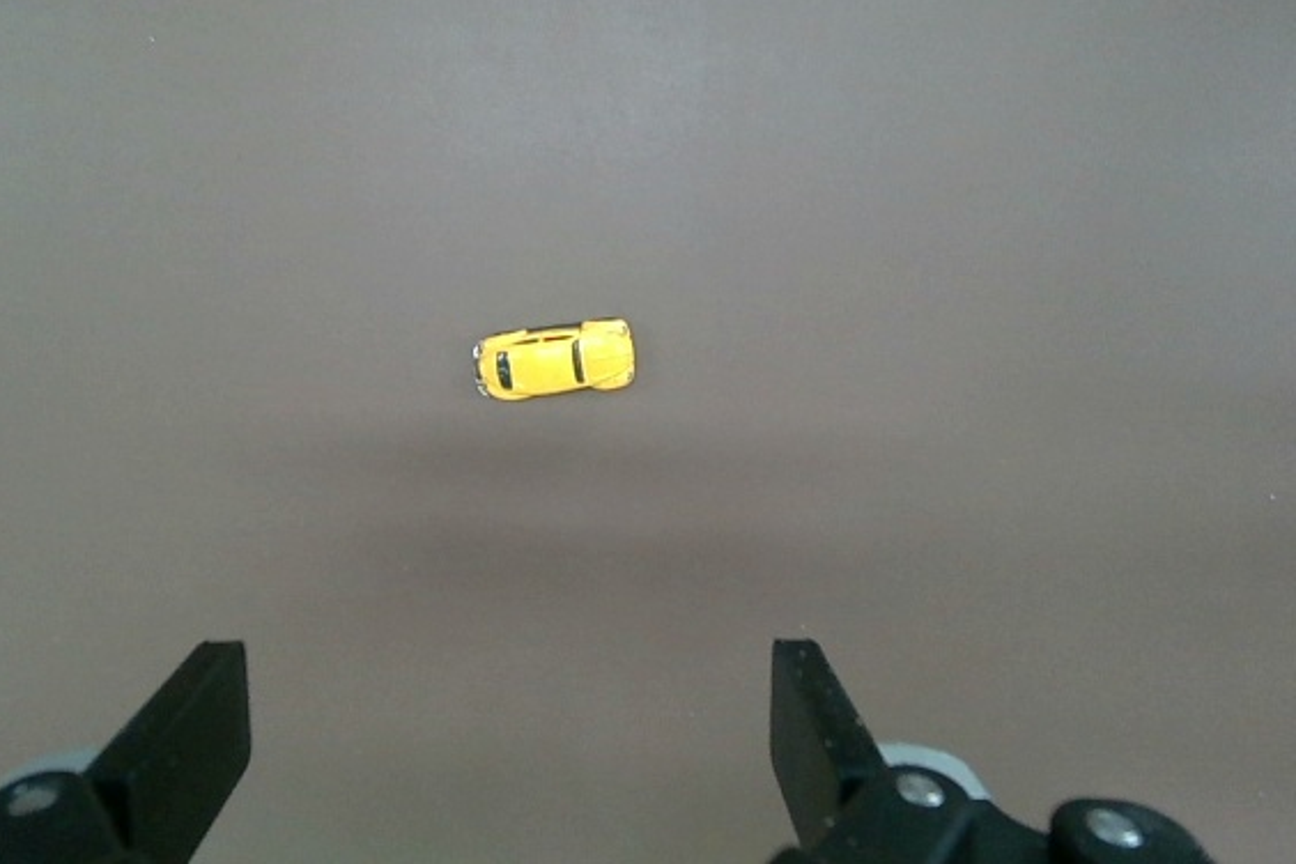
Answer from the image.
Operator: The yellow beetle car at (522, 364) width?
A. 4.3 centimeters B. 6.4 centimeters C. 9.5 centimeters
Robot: A
